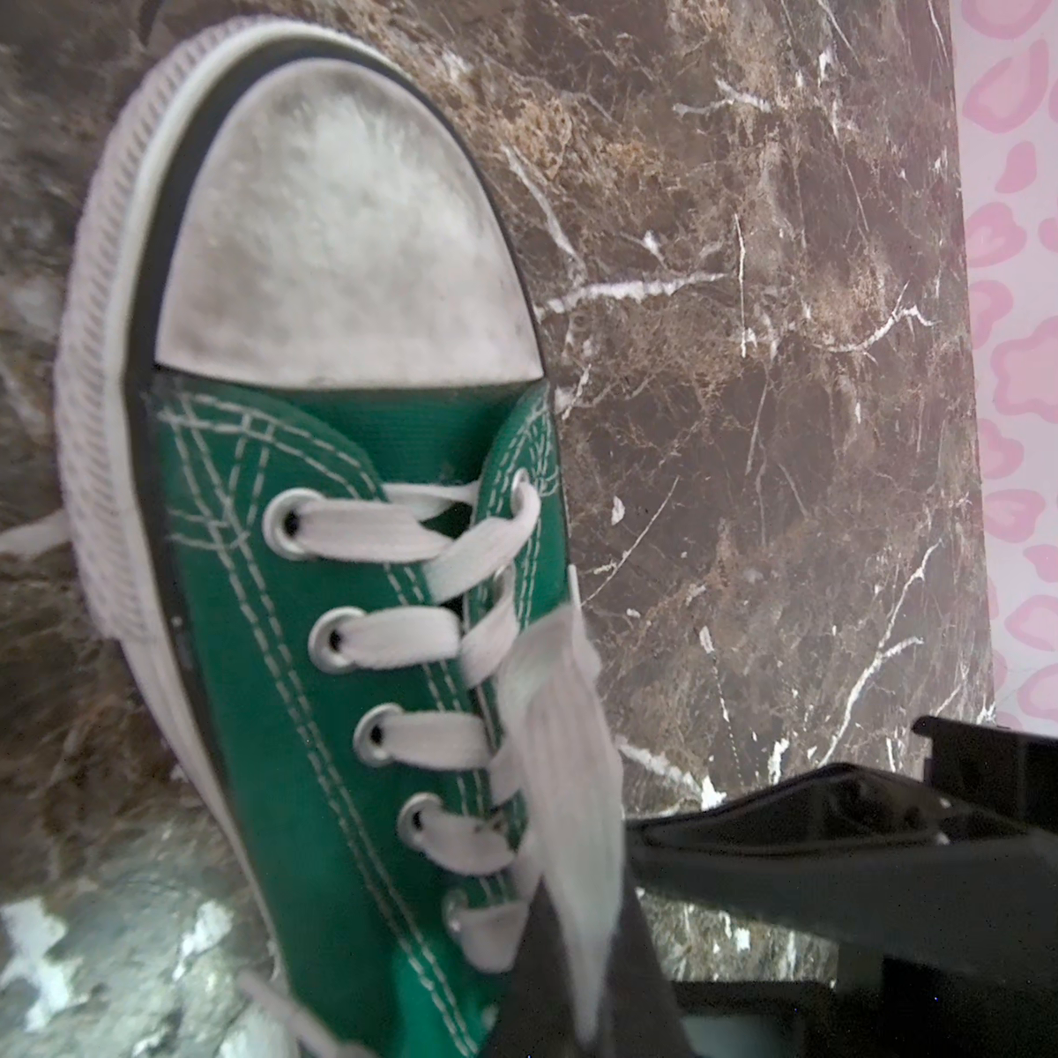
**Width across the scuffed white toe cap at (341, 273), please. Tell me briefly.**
It's about 5.2 centimetres across.

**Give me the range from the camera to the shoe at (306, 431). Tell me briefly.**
Estimated at 8.5 centimetres.

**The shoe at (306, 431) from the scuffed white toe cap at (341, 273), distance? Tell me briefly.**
2.4 centimetres

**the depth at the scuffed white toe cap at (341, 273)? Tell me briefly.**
The camera is 8.9 centimetres from the scuffed white toe cap at (341, 273).

